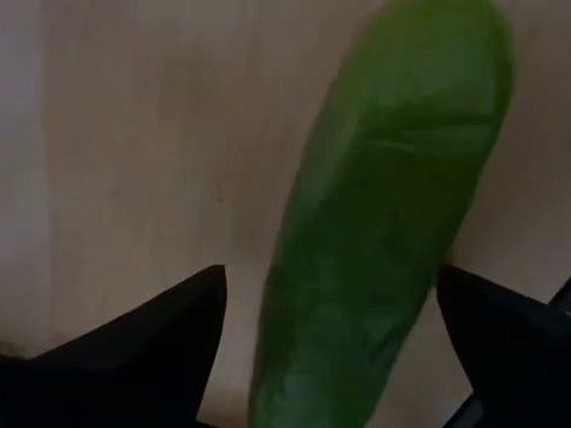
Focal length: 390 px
How far is the fingertip position from the long green cucumber at (x=389, y=214)?
Answer:
About 1.0 inches
